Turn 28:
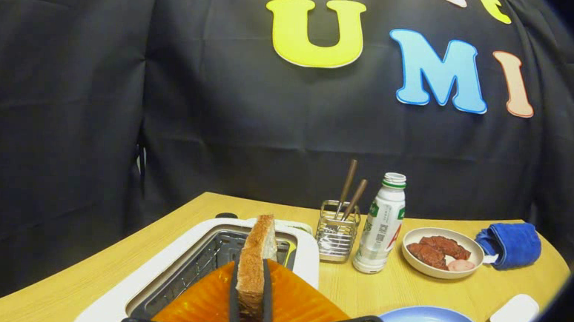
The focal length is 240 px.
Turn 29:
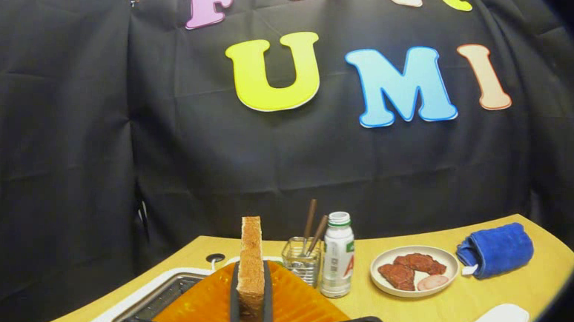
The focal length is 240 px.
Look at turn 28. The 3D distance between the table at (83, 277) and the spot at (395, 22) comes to 112.3cm.
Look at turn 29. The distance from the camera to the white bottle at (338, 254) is 39.3cm.
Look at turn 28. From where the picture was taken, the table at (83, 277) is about 25.1cm away.
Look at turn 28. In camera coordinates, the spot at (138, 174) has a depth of 78.9cm.
